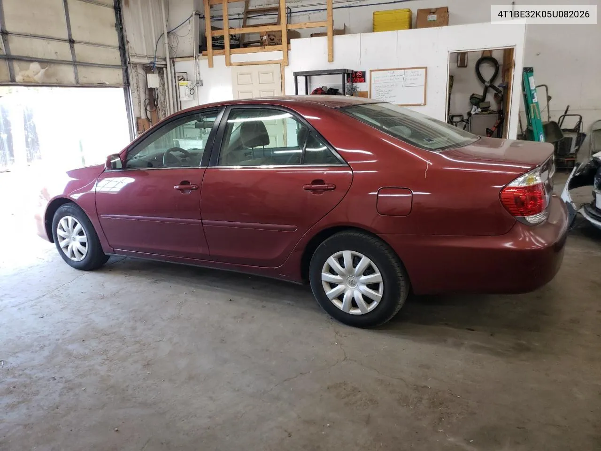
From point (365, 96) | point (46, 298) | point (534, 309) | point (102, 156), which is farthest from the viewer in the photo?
point (102, 156)

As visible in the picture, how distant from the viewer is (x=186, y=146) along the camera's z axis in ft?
11.0

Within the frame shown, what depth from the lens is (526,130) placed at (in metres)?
8.79

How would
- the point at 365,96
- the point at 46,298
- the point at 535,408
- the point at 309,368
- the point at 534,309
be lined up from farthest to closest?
1. the point at 365,96
2. the point at 46,298
3. the point at 534,309
4. the point at 309,368
5. the point at 535,408

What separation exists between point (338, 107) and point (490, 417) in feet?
6.16

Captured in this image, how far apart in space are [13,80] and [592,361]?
7.29 metres

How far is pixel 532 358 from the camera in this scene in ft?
7.95

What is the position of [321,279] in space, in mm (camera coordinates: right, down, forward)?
(130, 330, 2805)

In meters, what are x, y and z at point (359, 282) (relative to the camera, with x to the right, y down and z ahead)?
(0.35, 0.33, 2.69)

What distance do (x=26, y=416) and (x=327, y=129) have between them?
83.6 inches

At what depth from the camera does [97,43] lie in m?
7.76

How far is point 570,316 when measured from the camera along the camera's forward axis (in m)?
2.84

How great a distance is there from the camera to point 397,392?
2199mm

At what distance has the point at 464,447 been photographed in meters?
1.83

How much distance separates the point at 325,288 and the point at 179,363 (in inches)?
37.1

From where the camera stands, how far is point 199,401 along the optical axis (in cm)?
221

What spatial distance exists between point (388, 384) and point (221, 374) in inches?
34.0

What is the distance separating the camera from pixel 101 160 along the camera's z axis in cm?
928

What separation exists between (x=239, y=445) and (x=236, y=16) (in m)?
9.78

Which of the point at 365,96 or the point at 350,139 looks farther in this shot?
the point at 365,96

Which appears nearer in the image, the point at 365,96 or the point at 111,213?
the point at 111,213

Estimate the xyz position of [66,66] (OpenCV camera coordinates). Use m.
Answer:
(-3.67, -2.49, 7.22)

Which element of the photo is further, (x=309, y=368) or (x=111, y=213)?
(x=111, y=213)
